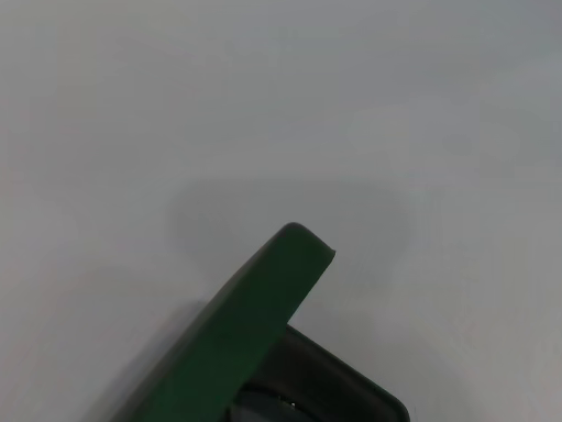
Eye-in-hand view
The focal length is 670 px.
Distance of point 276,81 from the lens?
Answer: around 13in
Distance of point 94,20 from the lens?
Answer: around 13in
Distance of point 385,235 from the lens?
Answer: around 11in
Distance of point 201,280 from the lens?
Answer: around 10in
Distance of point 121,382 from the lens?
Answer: around 9in
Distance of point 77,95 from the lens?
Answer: around 12in
